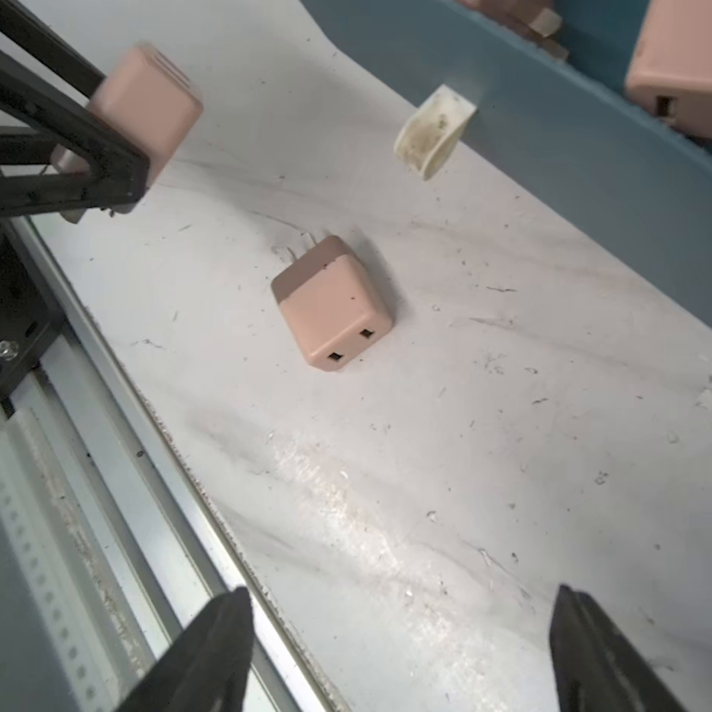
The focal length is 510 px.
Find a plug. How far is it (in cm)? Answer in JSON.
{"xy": [336, 314], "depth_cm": 22.9}
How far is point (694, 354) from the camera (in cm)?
19.8
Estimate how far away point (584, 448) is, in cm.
20.4
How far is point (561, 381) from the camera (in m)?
0.21
